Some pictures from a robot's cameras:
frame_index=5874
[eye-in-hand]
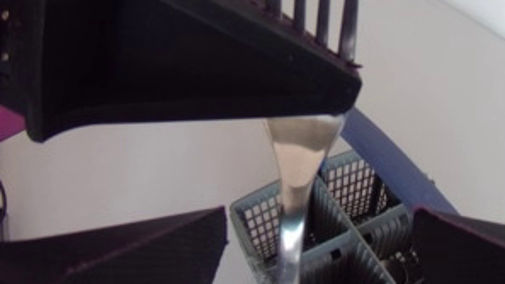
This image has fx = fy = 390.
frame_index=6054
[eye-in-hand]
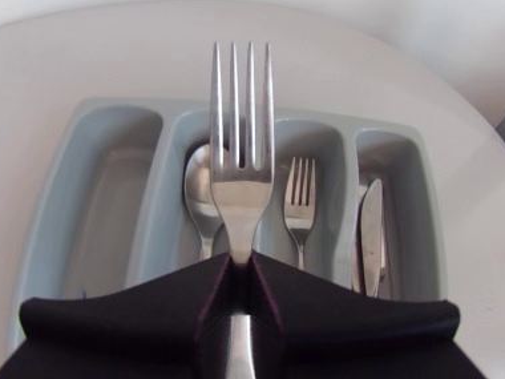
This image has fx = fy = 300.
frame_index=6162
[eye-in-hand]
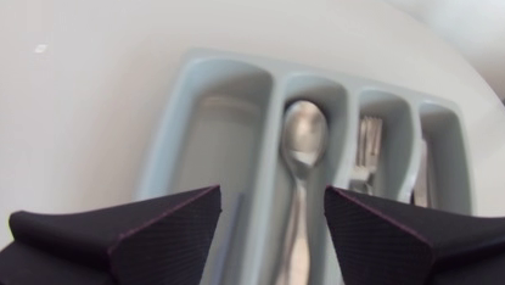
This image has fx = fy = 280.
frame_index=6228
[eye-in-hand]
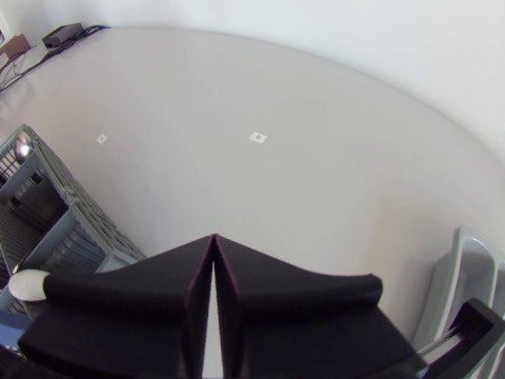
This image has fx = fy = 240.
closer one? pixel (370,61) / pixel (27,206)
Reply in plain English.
That would be pixel (27,206).

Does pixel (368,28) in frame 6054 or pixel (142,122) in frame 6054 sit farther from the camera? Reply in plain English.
Pixel (368,28) in frame 6054, by depth.

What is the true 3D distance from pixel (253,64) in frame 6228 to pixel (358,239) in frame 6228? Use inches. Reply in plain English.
Best guess: 13.5 inches.

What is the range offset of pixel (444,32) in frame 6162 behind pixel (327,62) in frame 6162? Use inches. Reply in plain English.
5.7 inches farther.

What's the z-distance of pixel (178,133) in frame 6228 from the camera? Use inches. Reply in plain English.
Its depth is about 12.2 inches.

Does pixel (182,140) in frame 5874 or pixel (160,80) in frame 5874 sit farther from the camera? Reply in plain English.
It's pixel (182,140) in frame 5874.

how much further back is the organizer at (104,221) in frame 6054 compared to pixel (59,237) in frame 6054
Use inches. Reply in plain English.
Estimated 1.4 inches.

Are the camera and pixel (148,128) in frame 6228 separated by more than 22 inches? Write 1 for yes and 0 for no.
0

